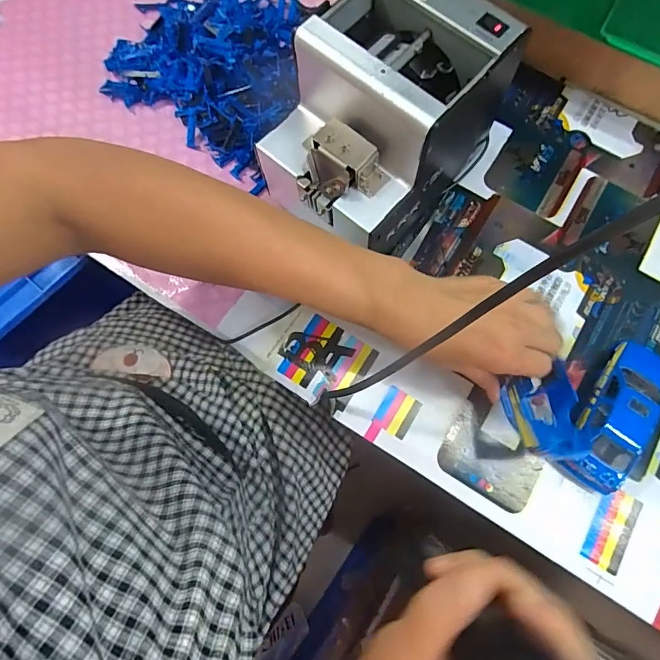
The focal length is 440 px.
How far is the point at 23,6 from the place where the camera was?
1.678 feet

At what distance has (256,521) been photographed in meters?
0.460

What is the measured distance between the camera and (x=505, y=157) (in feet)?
1.444

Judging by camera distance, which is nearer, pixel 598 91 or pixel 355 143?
pixel 355 143

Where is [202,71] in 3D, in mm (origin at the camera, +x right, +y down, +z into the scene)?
(-123, -254, 438)

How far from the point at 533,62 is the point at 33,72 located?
52.8cm

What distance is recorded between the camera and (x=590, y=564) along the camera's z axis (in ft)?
1.109

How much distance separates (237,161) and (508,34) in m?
0.265

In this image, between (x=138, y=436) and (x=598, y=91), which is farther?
(x=598, y=91)

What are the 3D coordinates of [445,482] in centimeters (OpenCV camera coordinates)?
(9.7, 12.6, 36.1)

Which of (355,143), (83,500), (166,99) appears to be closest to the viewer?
(83,500)

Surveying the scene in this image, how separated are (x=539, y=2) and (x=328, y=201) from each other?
32.2 cm

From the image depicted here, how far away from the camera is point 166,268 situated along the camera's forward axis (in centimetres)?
31.0

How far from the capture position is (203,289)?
0.413m

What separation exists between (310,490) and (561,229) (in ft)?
1.261

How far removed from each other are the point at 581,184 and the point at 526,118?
95 millimetres

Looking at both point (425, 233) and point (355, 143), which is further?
point (425, 233)

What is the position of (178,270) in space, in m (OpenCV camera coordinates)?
(-0.101, -0.041, 0.309)

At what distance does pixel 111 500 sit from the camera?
0.283 metres

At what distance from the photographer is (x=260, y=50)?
450 mm

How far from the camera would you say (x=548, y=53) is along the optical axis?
429 mm

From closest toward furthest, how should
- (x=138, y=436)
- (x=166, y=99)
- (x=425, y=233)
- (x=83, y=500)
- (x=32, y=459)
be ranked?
(x=32, y=459), (x=83, y=500), (x=138, y=436), (x=425, y=233), (x=166, y=99)

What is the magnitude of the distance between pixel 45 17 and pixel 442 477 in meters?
0.634
